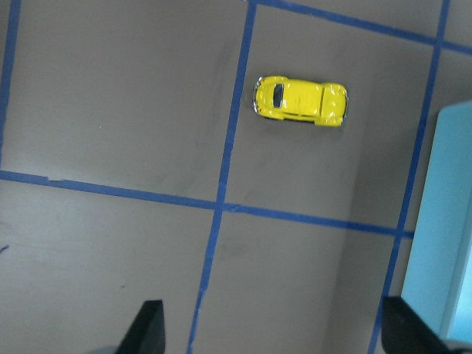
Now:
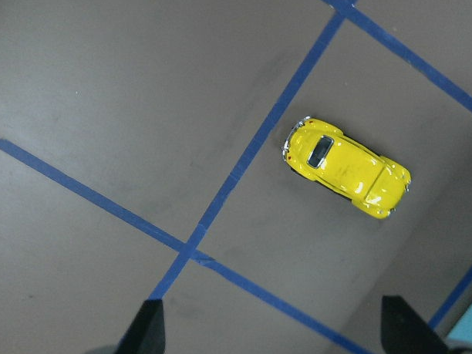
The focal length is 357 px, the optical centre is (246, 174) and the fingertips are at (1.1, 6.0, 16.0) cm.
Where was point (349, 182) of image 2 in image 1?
[305, 108]
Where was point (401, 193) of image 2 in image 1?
[344, 101]
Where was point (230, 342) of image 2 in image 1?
[276, 260]
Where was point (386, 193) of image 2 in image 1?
[334, 106]
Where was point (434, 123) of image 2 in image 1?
[345, 47]
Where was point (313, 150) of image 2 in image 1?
[273, 97]
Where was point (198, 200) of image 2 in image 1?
[212, 167]
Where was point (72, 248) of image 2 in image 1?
[138, 238]
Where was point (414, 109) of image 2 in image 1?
[328, 42]
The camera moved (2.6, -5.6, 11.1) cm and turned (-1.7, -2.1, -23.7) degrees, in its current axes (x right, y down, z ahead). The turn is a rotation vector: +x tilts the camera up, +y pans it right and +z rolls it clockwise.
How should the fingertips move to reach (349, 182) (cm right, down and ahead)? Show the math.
In image 1: (305, 108)
Lens distortion: small
With the camera's turn undone = (305, 108) rotated by (1.7, 2.1, 23.7) degrees = (343, 129)
Parallax in y = 129 - 182 = -53 px
Pixels from centre = 129 - 174 = -45 px
Depth = (focal length × move down - pixels from centre × move ahead) / parallax = (357 × (-5.6) - (-45) × 11.1) / (-53) = (-1999.2 - (-499.5)) / (-53) = -1499.7 / (-53) = 28.3 cm
Right of the camera = (x - centre x) × depth / focal length = (349 - 246) × 28.3 / 357 = 8.2 cm
Down from the camera = (y - centre y) × depth / focal length = (182 - 174) × 28.3 / 357 = 0.6 cm
From the fingertips = (right, down, depth) - fingertips = (8.2, 0.6, 28.3) - (1.1, 6.0, 16.0) = (7.1, -5.4, 12.3) cm
Would closing now pinch that exact spot? no
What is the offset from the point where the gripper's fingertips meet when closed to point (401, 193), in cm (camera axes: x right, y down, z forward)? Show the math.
In image 1: (344, 101)
Lens distortion: small
With the camera's turn undone = (344, 101) rotated by (1.7, 2.1, 23.7) degrees = (382, 138)
Parallax in y = 138 - 193 = -55 px
Pixels from centre = 138 - 174 = -36 px
Depth = (focal length × move down - pixels from centre × move ahead) / parallax = (357 × (-5.6) - (-36) × 11.1) / (-55) = (-1999.2 - (-399.6)) / (-55) = -1599.6 / (-55) = 29.1 cm
Right of the camera = (x - centre x) × depth / focal length = (401 - 246) × 29.1 / 357 = 12.6 cm
Down from the camera = (y - centre y) × depth / focal length = (193 - 174) × 29.1 / 357 = 1.5 cm
From the fingertips = (right, down, depth) - fingertips = (12.6, 1.5, 29.1) - (1.1, 6.0, 16.0) = (11.5, -4.5, 13.1) cm
Would closing now pinch that exact spot? no
